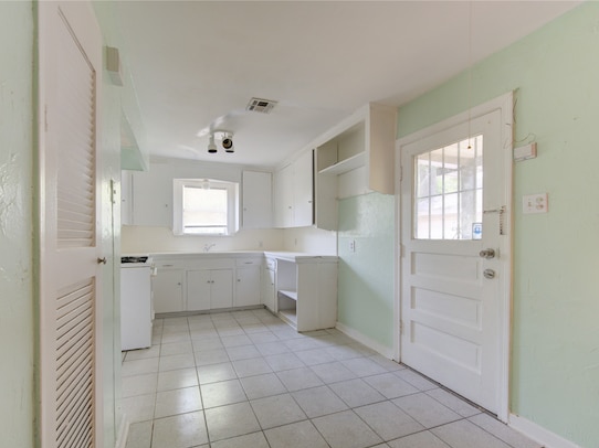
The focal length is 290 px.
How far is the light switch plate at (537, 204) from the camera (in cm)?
167.7
